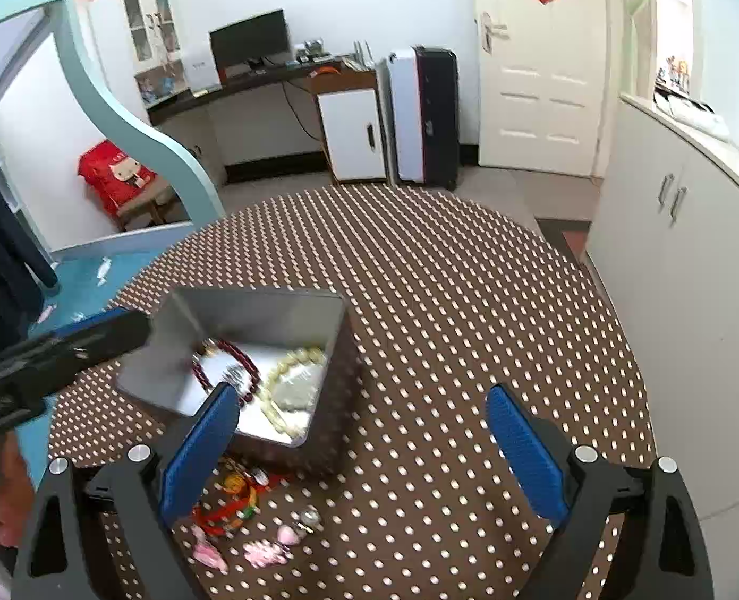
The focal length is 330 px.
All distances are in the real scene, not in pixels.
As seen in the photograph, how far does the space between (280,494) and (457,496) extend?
108 mm

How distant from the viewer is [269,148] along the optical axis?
2.125m

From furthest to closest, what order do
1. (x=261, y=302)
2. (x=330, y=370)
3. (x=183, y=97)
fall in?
(x=183, y=97) → (x=261, y=302) → (x=330, y=370)

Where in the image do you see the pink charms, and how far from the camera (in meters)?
(262, 554), 0.142 meters

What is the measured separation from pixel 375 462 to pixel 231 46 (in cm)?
226.7

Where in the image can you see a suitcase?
(426, 116)

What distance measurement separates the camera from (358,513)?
165mm

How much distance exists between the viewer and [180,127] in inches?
68.00

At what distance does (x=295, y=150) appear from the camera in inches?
83.72

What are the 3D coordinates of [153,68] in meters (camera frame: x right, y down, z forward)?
(-1.320, -1.427, 1.303)

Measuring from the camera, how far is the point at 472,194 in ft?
5.678

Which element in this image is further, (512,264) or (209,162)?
(209,162)

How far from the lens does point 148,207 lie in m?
1.371

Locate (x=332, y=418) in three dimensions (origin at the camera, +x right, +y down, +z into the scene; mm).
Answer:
(-20, 67, 176)

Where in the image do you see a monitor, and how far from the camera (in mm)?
(251, 46), 1469 mm

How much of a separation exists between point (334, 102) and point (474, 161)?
1094 mm

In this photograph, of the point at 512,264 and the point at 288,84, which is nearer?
the point at 512,264

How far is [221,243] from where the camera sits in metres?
0.378

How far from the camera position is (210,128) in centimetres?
200.6

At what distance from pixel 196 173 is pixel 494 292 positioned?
0.738m
